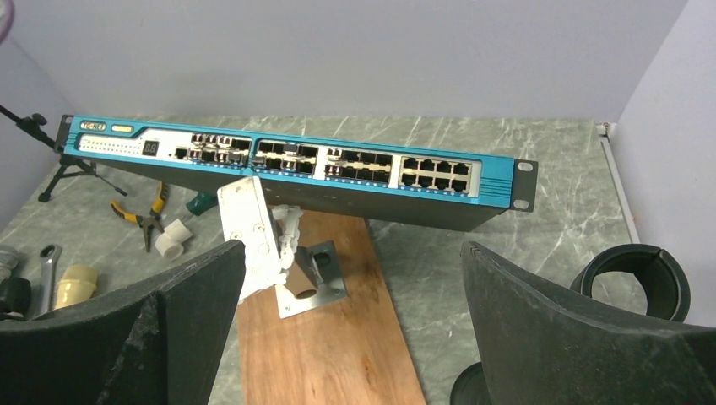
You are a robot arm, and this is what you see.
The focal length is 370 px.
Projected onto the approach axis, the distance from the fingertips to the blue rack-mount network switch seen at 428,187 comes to 12.6 centimeters.
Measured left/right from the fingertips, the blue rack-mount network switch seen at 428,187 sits 5.9 centimeters right.
